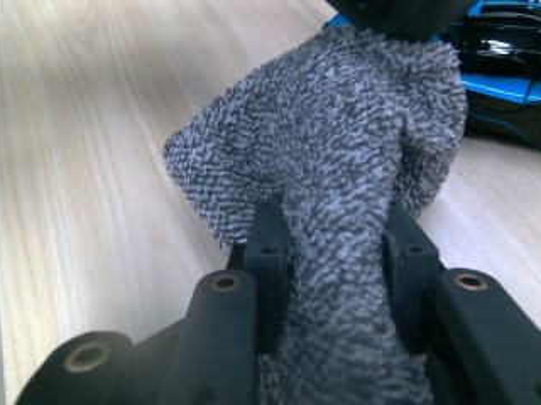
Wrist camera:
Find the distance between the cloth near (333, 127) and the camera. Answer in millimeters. approximately 73 mm
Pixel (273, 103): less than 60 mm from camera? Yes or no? no
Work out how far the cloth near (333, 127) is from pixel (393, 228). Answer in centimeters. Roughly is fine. approximately 2 cm
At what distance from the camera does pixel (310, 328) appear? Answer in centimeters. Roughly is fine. approximately 6 cm
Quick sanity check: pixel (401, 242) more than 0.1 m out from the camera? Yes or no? no
